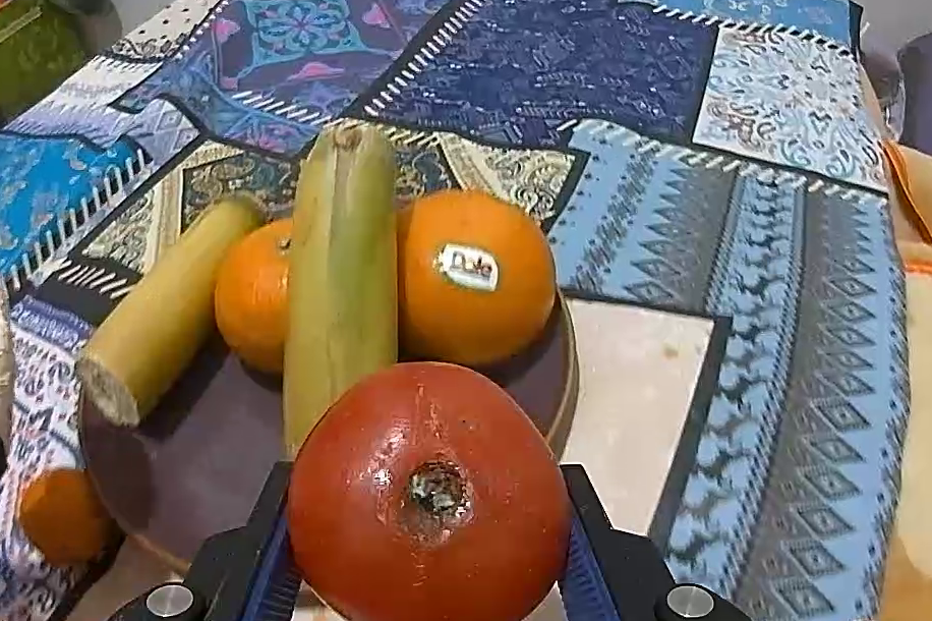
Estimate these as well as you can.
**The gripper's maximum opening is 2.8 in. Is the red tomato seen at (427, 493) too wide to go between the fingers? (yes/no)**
No

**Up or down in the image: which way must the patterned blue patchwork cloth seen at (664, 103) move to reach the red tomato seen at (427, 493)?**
Down

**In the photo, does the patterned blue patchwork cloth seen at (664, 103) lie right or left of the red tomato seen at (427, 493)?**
Right

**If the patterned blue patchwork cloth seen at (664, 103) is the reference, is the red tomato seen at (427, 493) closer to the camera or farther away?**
Closer

